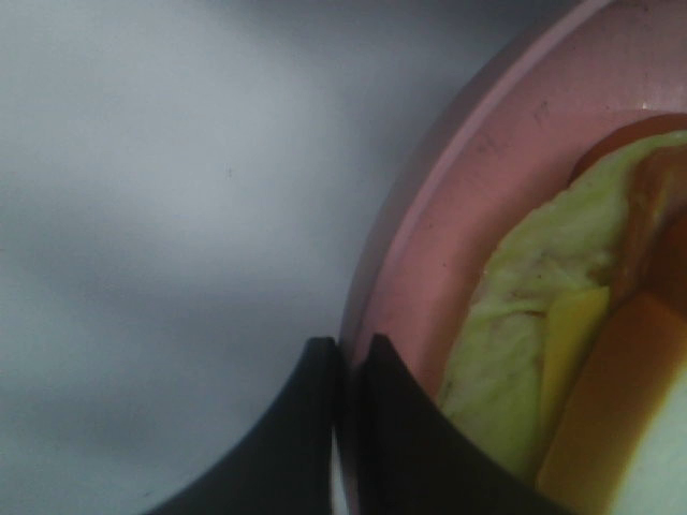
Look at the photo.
greater camera distance (pixel 436,452, pixel 393,356): pixel 393,356
greater camera distance (pixel 246,160, pixel 317,480): pixel 246,160
greater camera distance (pixel 236,347, pixel 648,137): pixel 236,347
distance from camera to pixel 221,392: 25.5 cm
pixel 436,452 to pixel 221,392 dist: 20.0 cm
pixel 393,356 / pixel 317,480 distance: 4.0 cm
